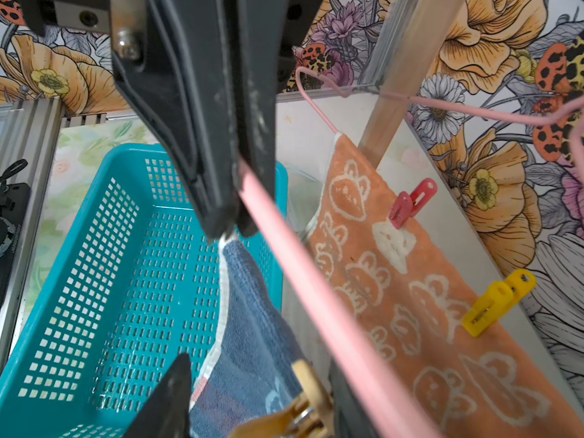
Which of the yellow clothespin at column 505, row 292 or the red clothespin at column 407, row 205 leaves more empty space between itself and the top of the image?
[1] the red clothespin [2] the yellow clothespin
2

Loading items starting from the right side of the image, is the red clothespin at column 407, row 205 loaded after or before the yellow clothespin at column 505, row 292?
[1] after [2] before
1

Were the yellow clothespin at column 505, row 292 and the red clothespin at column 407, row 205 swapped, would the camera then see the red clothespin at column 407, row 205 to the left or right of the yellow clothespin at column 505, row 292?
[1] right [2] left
1

